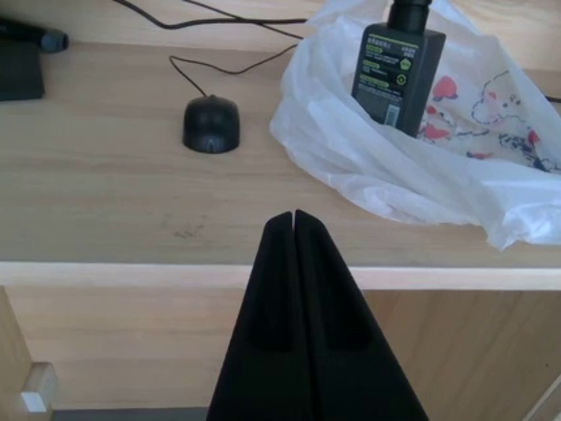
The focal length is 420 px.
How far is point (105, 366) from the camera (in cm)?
97.7
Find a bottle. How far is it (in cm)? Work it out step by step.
Pixel: (394, 72)
Edge pixels: (360, 50), (435, 72)
Size in pixels = √((435 − 360)² + (72 − 50)²) = 78 px
True size ≈ 6.5 cm
Distance = focal length × true size / size in pixels = 420 × 6.5 / 78 = 35.0 cm
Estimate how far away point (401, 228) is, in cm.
28.0
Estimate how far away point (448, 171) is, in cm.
24.3
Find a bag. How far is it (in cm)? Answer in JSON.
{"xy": [459, 130], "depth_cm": 41.8}
